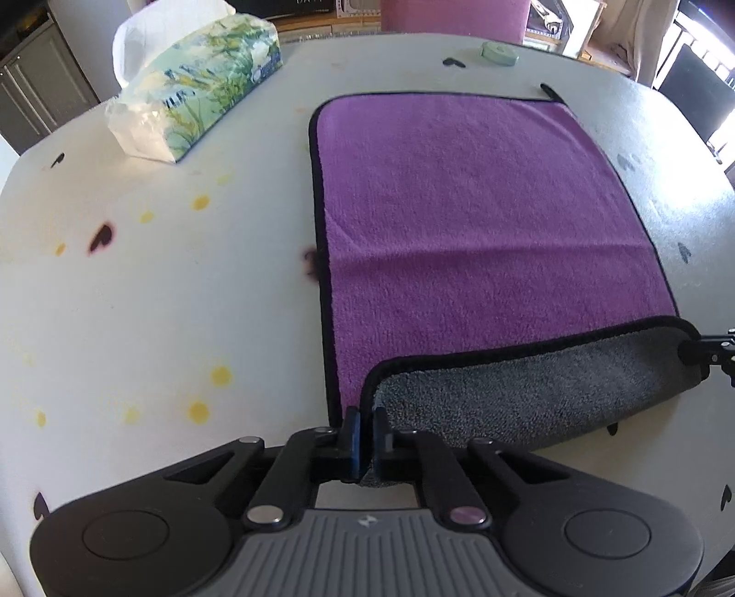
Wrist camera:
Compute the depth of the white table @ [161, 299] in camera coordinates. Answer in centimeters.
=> 20.3 centimeters.
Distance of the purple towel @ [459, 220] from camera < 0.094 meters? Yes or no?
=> No.
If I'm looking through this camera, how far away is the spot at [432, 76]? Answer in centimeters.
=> 28.1 centimeters.
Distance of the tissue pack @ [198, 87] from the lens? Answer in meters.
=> 0.201 meters.
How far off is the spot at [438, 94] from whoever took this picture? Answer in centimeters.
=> 26.4 centimeters.
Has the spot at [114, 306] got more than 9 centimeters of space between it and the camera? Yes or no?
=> Yes.
